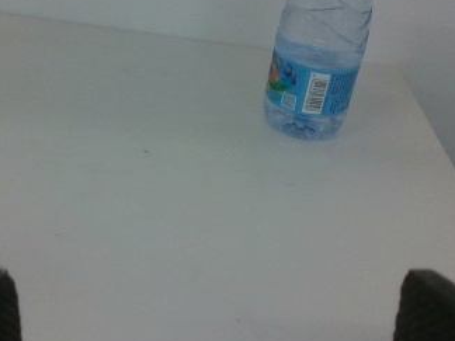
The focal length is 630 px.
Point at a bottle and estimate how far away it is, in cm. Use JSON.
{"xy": [326, 16], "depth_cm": 44.2}
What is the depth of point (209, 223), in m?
0.386
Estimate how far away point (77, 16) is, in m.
0.628
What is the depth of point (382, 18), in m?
0.617
